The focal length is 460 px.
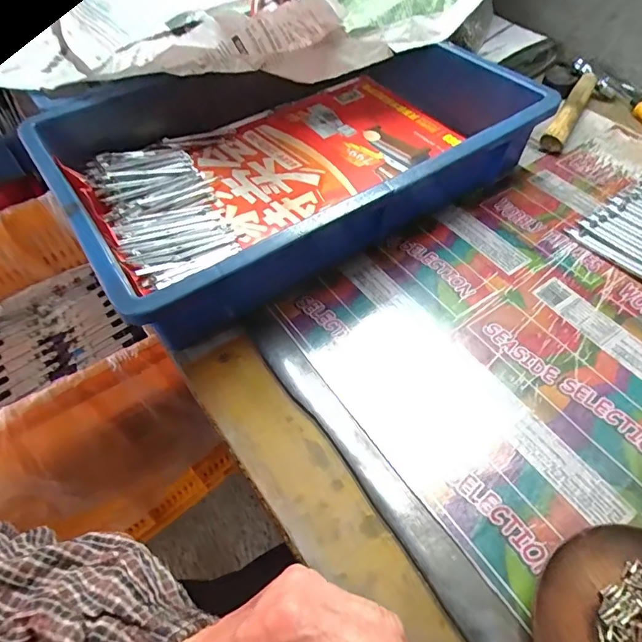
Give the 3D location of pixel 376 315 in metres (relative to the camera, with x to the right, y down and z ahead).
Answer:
(0.046, -0.005, 0.376)

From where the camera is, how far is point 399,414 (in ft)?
1.071

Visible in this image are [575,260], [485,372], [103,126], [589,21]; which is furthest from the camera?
[589,21]

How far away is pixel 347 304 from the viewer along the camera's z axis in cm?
38.8

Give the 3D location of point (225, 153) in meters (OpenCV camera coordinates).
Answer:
(-0.106, -0.187, 0.512)

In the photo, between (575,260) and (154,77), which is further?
(154,77)

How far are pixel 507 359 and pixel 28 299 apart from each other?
736mm

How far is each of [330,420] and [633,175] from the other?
406mm

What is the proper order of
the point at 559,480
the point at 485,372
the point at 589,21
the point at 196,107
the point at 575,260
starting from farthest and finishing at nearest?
the point at 589,21 → the point at 196,107 → the point at 575,260 → the point at 485,372 → the point at 559,480

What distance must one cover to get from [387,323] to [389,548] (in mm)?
164

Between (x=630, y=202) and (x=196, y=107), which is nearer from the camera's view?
(x=630, y=202)

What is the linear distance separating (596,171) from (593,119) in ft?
0.307

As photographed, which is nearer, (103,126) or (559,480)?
(559,480)

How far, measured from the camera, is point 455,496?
0.951ft

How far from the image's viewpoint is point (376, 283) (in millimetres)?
395

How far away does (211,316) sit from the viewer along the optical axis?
33.8 centimetres

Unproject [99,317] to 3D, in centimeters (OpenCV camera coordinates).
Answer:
(-35.2, -0.5, 72.9)

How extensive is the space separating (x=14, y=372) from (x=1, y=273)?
15.6 cm

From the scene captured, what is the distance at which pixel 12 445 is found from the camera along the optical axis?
48.1 cm

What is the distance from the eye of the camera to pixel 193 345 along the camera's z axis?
0.360 meters

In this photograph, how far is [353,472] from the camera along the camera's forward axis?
30.0 cm

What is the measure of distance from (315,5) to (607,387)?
1.274 feet

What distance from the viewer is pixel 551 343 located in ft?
1.171
